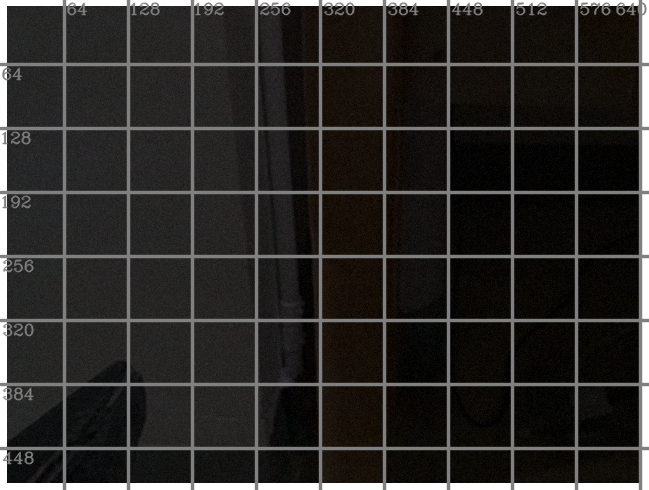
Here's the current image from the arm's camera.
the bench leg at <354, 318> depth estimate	40.7 centimeters.
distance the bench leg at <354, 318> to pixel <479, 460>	66.3 centimeters.
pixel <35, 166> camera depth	72.5 centimeters.
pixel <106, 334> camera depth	81.9 centimeters.
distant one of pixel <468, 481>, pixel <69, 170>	Pixel <468, 481>.
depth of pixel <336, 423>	44.9 centimeters.
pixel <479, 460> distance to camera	100.6 centimeters.
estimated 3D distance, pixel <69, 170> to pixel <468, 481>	57.2 centimeters.
